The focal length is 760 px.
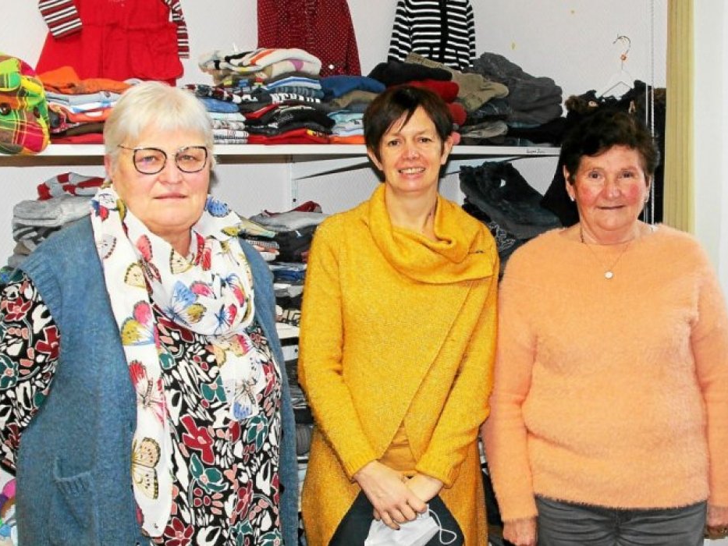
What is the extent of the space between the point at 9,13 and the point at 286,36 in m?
0.92

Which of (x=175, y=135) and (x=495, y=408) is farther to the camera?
(x=495, y=408)

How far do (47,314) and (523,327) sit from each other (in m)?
1.05

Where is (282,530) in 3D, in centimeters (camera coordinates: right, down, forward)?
(-19, 60, 179)

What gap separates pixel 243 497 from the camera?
5.13 feet

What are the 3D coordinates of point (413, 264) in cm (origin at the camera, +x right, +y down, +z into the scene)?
(12, -2, 185)

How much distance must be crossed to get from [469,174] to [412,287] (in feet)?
3.76

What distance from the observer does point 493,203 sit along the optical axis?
9.27 ft

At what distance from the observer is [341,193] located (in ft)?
10.3

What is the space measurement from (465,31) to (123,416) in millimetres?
2308

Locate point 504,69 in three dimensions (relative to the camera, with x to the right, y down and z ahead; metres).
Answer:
(0.55, -0.80, 2.98)

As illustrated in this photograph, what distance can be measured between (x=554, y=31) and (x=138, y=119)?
6.95ft

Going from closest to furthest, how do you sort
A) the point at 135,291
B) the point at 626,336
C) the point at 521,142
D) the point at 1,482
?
the point at 135,291 → the point at 626,336 → the point at 1,482 → the point at 521,142

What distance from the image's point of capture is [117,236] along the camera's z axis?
147 centimetres

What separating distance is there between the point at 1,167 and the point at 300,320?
3.77 feet

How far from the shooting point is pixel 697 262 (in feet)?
5.85

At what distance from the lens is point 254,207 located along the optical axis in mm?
2878

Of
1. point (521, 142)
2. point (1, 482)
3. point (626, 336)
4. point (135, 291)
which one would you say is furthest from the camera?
point (521, 142)

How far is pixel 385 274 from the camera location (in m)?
1.87

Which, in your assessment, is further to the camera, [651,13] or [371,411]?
[651,13]

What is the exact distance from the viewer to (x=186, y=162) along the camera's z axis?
154 cm

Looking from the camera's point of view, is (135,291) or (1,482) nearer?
(135,291)

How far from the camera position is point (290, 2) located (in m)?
2.77
